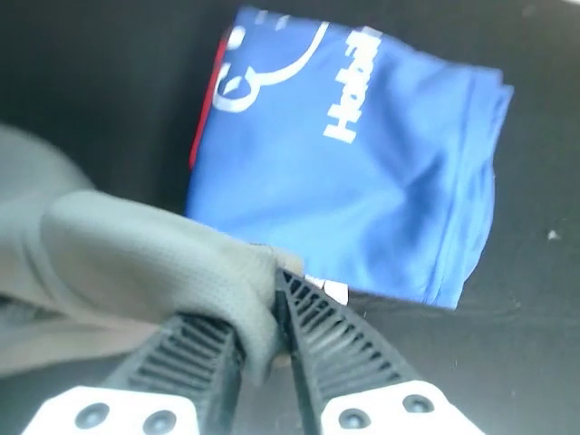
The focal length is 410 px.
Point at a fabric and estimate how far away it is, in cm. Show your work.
Location: (343, 154)
Edges: (209, 112), (493, 198)
Size in pixels = sqrt((493 - 209)^2 + (198 - 112)^2) = 297 px
Actual size ≈ 18.2 cm
Distance from the camera = focal length * actual size / size in pixels = 410 * 18.2 / 297 = 25.1 cm
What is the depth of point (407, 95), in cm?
25.0
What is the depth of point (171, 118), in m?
0.288
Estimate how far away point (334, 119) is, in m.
0.249
